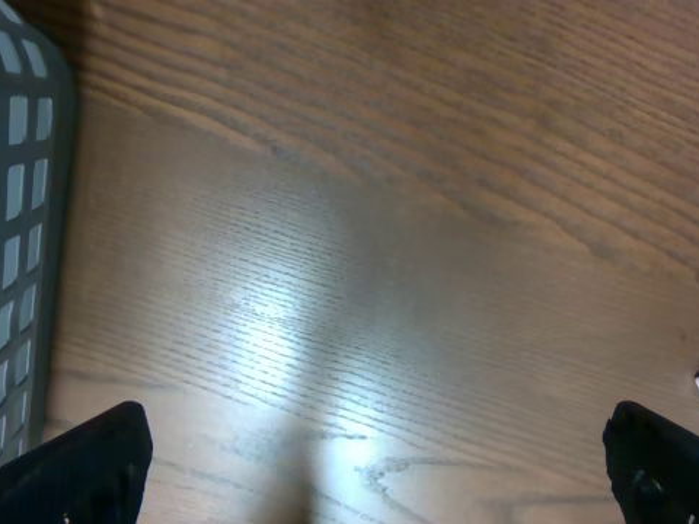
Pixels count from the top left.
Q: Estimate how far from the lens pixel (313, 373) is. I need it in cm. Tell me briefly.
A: Along the camera's viewing axis, pixel (313, 373) is 33.8 centimeters out.
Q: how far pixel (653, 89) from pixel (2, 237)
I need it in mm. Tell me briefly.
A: A straight line from pixel (653, 89) to pixel (2, 237) would be 371 millimeters long.
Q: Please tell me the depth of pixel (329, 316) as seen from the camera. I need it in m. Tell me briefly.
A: Pixel (329, 316) is at a depth of 0.325 meters.
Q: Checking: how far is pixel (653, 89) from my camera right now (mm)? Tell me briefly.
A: Relative to the camera, pixel (653, 89) sits at a depth of 282 millimeters.
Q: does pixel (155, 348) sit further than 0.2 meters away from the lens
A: Yes.
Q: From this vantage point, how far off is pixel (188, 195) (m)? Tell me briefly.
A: Seen from the camera, pixel (188, 195) lies at a depth of 0.300 meters.
